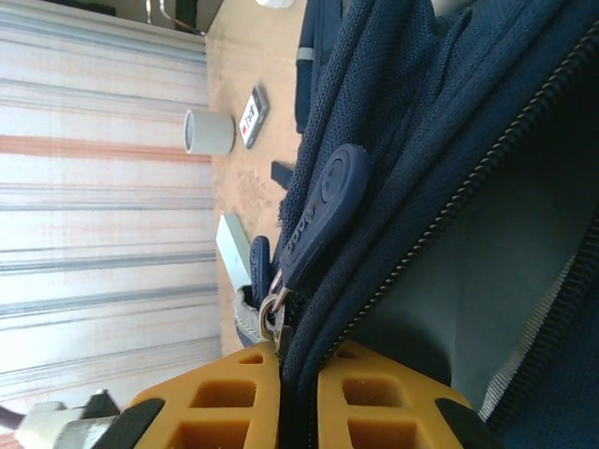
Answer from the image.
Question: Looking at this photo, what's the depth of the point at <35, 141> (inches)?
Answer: 26.4 inches.

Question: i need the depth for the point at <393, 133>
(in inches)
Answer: 3.1 inches.

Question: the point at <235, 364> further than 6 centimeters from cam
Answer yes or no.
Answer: Yes.

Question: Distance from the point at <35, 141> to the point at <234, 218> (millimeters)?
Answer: 400 millimeters.

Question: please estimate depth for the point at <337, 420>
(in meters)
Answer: 0.058 meters.

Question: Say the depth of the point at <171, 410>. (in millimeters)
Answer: 60 millimeters.

